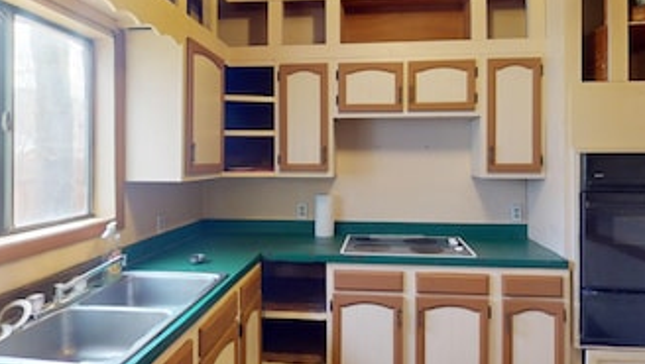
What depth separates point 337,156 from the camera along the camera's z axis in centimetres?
287

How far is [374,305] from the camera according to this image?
2.28 meters

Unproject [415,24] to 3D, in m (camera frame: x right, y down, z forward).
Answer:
(0.60, -1.01, 2.66)

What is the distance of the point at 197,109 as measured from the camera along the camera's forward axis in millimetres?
2163

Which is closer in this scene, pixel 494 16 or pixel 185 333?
pixel 185 333

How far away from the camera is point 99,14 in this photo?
1.86 m

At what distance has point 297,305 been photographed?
248 centimetres

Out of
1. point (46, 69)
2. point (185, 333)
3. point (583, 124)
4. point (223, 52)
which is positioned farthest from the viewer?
point (223, 52)

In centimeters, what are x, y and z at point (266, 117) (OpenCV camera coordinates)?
(-35, -43, 276)

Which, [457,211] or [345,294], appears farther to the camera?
[457,211]

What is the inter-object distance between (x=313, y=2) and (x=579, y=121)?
171 cm

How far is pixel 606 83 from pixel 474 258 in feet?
3.59

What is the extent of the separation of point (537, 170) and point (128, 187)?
2.15 meters

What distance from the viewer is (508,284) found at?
7.14ft

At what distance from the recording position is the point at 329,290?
231 centimetres

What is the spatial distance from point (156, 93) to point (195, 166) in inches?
15.3

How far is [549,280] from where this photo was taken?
215cm

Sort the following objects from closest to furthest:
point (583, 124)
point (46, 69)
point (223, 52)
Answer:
point (46, 69), point (583, 124), point (223, 52)

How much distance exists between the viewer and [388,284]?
2267 mm

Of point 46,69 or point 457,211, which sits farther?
point 457,211

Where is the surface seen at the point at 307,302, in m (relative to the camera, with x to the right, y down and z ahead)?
(-0.08, 0.67, 2.53)

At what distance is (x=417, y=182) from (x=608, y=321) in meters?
1.24

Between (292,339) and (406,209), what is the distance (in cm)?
106
